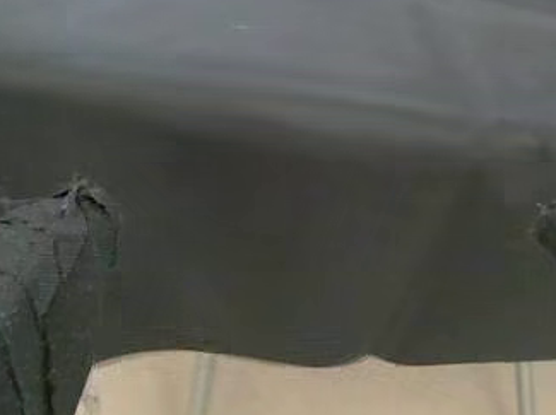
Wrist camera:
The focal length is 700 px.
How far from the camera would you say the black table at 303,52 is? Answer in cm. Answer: 20.5
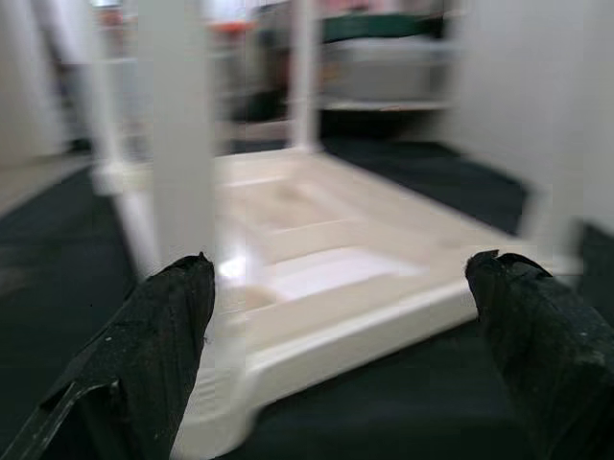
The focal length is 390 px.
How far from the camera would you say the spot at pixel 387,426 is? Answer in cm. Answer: 23.3
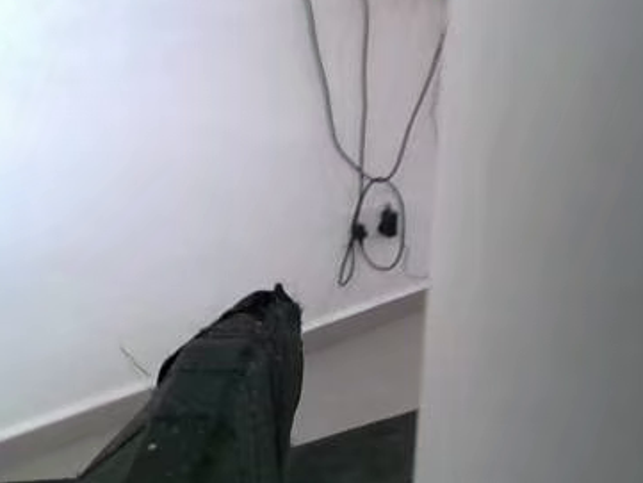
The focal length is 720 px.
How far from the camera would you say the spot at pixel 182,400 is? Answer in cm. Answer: 7.7
